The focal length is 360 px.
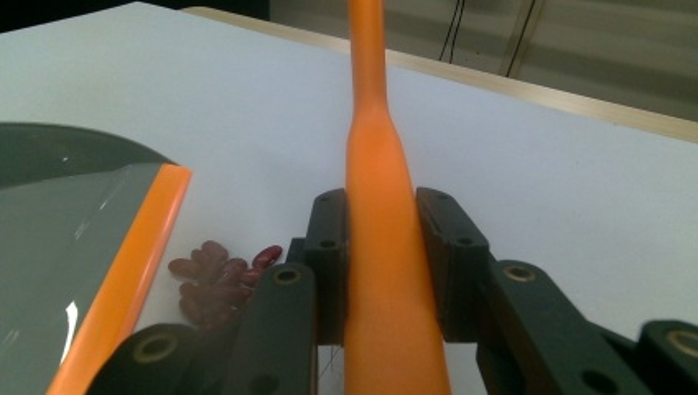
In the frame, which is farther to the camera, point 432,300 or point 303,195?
point 303,195

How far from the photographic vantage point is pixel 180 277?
0.16 m

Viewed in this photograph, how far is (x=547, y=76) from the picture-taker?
4.177ft

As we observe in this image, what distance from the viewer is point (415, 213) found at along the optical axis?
9.8 cm

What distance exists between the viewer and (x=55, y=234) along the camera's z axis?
7.05 inches

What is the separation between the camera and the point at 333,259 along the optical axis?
7.6 cm

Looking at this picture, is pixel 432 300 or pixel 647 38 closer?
pixel 432 300

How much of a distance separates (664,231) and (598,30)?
1238 millimetres

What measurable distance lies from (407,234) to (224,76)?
297 mm

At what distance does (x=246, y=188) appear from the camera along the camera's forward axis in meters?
0.21

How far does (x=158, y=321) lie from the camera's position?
0.15 m

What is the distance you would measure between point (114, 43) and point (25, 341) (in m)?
0.36

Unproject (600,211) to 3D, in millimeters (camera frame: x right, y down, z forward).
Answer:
(153, 9, 215)

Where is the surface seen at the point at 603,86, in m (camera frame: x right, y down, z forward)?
(0.865, -0.374, 1.205)

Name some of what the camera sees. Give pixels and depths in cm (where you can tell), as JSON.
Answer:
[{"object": "beans", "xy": [218, 275], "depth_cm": 16.4}, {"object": "dustpan lip", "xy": [132, 272]}, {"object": "brush handle", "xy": [379, 247], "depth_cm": 8.8}]

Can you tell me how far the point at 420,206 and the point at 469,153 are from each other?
0.17m

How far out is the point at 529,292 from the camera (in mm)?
63

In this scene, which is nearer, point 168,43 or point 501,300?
point 501,300
